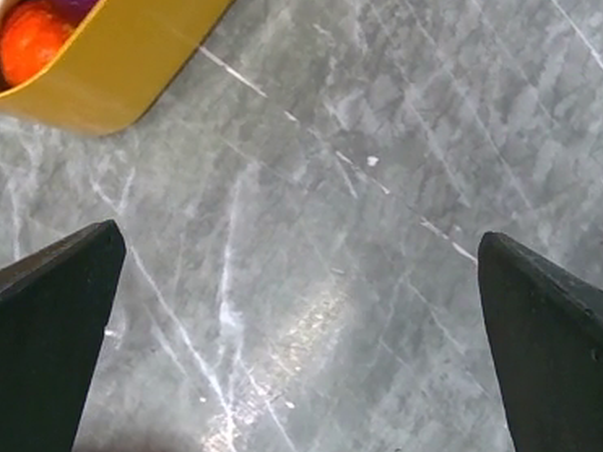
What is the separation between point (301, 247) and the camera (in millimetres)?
367

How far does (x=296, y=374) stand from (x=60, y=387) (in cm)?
24.7

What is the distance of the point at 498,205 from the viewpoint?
348 millimetres

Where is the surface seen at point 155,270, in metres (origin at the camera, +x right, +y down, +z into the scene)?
(-0.086, 0.026, 0.383)

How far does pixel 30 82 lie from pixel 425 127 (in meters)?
0.208

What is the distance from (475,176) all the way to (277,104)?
12.4cm

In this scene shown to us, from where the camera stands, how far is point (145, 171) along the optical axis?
39.2cm

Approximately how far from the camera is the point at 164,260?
382 millimetres

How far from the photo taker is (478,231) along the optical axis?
1.145 feet

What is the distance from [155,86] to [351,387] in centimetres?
20.5

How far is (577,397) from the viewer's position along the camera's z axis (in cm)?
9.9

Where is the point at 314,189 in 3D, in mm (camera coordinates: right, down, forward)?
(8, -22, 370)

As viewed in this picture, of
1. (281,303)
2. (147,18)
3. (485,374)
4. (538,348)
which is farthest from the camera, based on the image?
(281,303)

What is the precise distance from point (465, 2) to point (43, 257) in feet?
1.039

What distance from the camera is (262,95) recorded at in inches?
15.07

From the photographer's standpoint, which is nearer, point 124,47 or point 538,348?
point 538,348

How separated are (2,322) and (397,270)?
0.275m

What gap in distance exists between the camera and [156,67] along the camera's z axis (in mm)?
357

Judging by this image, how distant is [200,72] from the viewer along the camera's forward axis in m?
0.392

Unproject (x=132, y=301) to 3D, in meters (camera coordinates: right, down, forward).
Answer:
(-0.099, 0.044, 0.383)

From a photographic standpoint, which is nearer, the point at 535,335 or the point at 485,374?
the point at 535,335

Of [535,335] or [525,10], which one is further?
[525,10]

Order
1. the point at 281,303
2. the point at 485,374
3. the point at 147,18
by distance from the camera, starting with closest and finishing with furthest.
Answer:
the point at 147,18 < the point at 485,374 < the point at 281,303
